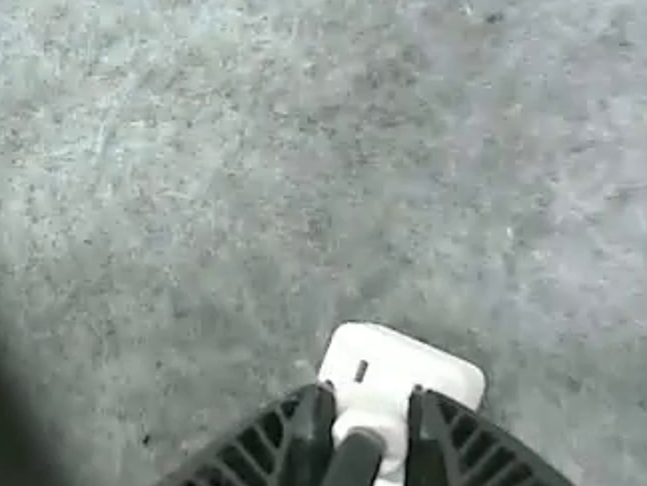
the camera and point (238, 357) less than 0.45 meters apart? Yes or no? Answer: Yes
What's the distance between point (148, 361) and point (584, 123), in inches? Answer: 5
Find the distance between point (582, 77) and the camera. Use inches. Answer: 8
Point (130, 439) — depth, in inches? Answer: 9
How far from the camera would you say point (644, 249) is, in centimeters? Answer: 20
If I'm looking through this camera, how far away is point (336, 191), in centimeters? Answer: 22
